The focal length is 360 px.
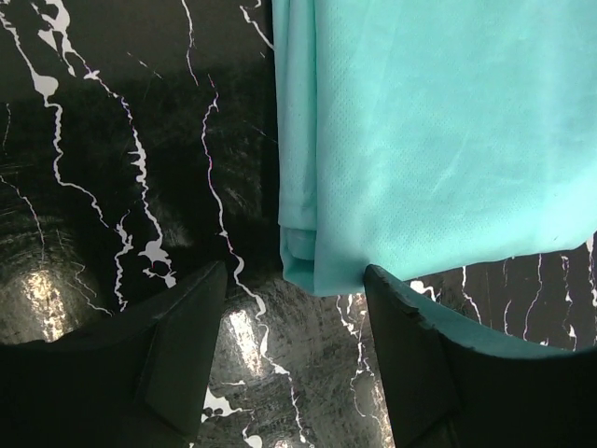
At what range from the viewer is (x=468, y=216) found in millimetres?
163

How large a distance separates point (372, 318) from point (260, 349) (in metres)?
0.059

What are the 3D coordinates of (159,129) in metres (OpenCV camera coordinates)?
(-0.055, -0.038, 0.141)

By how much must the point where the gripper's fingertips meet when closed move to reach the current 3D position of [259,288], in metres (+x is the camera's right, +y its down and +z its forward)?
(-0.017, 0.009, 0.019)

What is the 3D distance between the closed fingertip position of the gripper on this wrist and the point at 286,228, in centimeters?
1.9

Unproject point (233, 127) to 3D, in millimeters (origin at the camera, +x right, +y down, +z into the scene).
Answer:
(-28, -42, 154)

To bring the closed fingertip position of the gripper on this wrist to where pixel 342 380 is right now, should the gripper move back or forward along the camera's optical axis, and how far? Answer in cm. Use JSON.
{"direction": "forward", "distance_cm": 4.8}

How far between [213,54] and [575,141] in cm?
18.3

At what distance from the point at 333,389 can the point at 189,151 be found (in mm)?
142

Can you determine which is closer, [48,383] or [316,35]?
[48,383]

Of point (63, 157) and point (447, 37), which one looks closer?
point (63, 157)

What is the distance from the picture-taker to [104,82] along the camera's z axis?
0.131m

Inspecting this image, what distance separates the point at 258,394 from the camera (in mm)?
176

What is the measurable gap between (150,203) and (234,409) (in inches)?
4.06

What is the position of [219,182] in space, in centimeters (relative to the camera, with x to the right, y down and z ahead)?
(-3.4, -1.9, 15.4)

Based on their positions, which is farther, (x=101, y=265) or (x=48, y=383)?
(x=101, y=265)

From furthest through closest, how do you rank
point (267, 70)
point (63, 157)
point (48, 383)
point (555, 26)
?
point (555, 26), point (267, 70), point (63, 157), point (48, 383)

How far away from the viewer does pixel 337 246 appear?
0.143 m

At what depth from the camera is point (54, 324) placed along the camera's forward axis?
13.4 cm

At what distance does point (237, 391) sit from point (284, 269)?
0.211 ft

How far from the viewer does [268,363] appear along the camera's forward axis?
0.176 meters

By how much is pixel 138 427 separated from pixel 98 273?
0.264 feet

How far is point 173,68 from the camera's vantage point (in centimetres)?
14.1

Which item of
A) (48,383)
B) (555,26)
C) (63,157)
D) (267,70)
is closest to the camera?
(48,383)

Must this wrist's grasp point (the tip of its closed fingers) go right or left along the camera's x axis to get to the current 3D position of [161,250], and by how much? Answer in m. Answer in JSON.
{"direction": "left", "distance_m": 0.054}

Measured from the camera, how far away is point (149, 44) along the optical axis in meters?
0.136

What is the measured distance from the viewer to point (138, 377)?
7.2 centimetres
